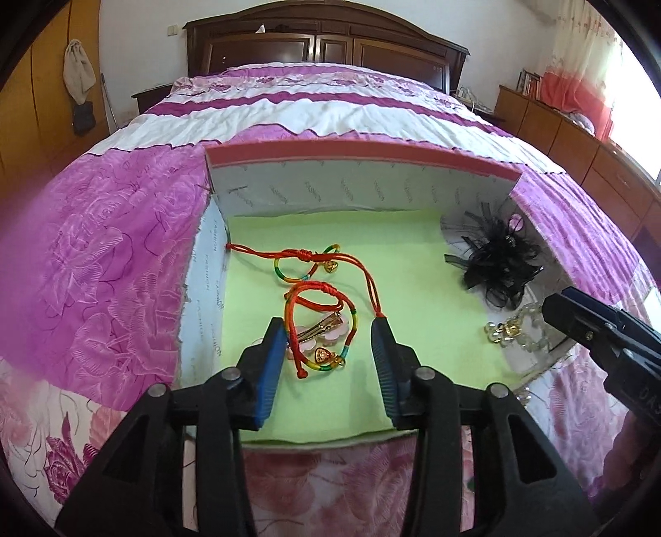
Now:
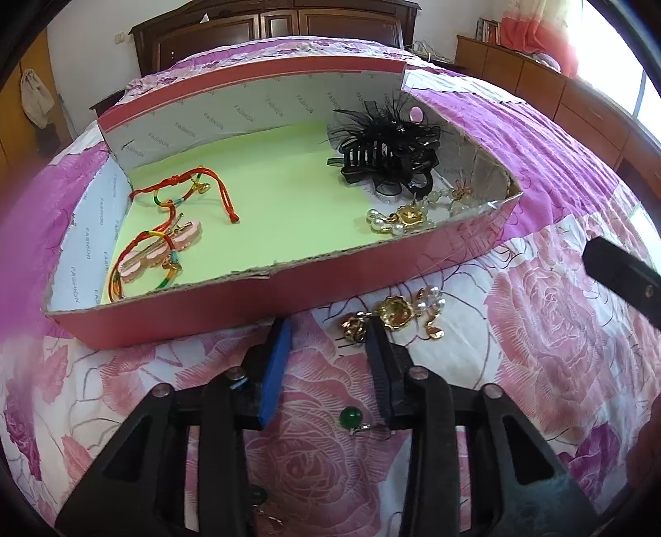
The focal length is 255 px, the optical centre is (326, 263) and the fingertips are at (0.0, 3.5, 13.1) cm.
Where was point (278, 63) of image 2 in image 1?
[426, 152]
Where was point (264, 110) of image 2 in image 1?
[398, 192]
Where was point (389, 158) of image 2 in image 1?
[503, 272]
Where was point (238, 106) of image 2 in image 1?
[377, 183]
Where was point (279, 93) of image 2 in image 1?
[418, 180]
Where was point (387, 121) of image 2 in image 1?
[502, 233]
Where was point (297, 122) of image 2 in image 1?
[420, 209]
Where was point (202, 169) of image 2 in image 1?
[345, 256]
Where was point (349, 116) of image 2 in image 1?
[475, 223]
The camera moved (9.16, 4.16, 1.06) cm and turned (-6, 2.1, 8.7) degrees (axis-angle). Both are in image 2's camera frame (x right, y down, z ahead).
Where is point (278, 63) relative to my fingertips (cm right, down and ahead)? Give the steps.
Same point in image 1: (426, 152)
Lens distortion: too large to triangulate
Estimated depth ≈ 14.5 cm
Right of the camera ≈ -3.6 cm
Down from the camera ≈ -15.0 cm
Offset = (right, down, depth) - fingertips = (-3.6, -15.0, 14.5) - (0.0, 3.5, 13.1) = (-3.6, -18.5, 1.4) cm
Between the fingers? no
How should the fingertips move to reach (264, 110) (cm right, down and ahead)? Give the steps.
Same point in image 1: (398, 192)
Lens distortion: too large to triangulate
Estimated depth ≈ 17.8 cm
Right of the camera ≈ -5.1 cm
Down from the camera ≈ -12.7 cm
Offset = (right, down, depth) - fingertips = (-5.1, -12.7, 17.8) - (0.0, 3.5, 13.1) = (-5.1, -16.2, 4.7) cm
Between the fingers? no
